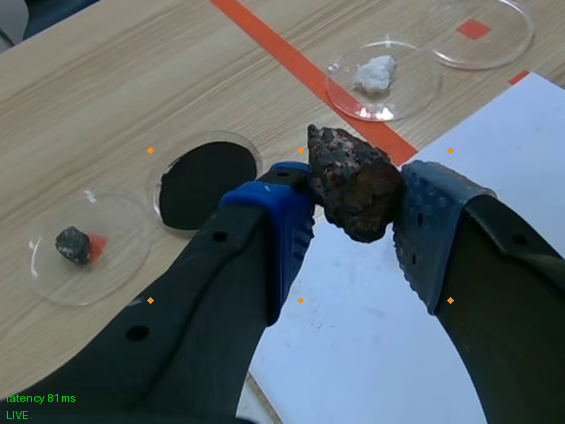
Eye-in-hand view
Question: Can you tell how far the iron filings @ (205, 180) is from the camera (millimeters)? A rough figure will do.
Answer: 378 mm

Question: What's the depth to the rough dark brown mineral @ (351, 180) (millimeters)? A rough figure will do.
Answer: 133 mm

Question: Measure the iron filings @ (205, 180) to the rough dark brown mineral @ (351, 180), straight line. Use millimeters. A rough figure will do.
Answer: 257 mm

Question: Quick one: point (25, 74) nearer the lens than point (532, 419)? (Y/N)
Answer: N

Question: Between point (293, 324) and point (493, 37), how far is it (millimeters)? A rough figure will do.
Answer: 288 mm

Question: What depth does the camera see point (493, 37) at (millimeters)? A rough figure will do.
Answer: 401 mm

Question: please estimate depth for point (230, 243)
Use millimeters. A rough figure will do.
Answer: 103 mm

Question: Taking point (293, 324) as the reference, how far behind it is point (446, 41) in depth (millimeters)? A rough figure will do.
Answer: 104 mm

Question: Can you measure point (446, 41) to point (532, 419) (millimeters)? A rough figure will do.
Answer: 380 mm

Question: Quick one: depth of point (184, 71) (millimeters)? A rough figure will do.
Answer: 458 mm

